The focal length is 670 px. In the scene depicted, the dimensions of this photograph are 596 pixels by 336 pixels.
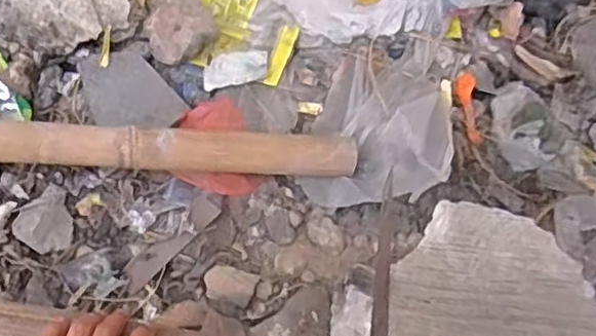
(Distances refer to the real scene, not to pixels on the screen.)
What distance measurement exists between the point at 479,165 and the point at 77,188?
470mm

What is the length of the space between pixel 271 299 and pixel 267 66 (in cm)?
28.4

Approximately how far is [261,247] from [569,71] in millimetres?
451

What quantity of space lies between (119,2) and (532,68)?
519 mm

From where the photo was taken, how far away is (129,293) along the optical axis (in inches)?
27.89

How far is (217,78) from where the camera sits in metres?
0.83

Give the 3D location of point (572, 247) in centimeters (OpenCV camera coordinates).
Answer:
(29.9, 8.9, 81.7)

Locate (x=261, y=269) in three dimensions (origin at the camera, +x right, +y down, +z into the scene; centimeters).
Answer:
(-4.3, 11.3, 75.1)

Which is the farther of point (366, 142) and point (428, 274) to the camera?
point (366, 142)

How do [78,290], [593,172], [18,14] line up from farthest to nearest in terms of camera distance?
[593,172] > [18,14] > [78,290]

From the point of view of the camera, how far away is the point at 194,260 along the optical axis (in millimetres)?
728

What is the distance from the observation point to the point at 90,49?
82.0 cm

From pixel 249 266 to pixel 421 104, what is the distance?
27.6 centimetres

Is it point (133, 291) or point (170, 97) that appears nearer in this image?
point (133, 291)

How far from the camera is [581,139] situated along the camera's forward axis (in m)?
0.87

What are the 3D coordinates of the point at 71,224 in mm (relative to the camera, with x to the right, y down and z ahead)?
(-254, 63, 725)

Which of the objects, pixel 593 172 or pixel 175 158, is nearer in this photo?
pixel 175 158

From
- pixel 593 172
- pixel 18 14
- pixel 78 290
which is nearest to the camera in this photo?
pixel 78 290

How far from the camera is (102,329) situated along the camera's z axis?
53.3cm

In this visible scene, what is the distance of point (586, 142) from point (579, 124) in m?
0.02

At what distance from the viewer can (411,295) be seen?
0.70 meters

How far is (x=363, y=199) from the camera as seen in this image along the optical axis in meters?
0.78

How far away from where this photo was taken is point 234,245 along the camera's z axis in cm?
75.8
